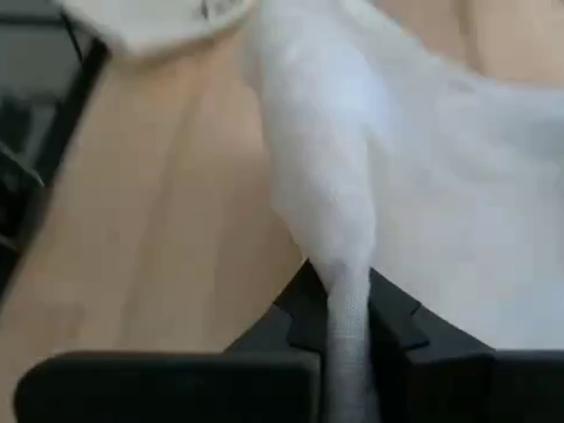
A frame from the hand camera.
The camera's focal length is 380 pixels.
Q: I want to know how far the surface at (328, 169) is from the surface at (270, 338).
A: Roughly 6.2 cm in a straight line.
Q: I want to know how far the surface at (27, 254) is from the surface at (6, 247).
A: Roughly 1.5 cm in a straight line.
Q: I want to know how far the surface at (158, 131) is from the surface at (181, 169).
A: Roughly 3.8 cm in a straight line.
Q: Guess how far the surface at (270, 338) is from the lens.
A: Roughly 6.2 cm.
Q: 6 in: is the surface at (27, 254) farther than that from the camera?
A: Yes.
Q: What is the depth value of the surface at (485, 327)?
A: Roughly 18.4 cm.
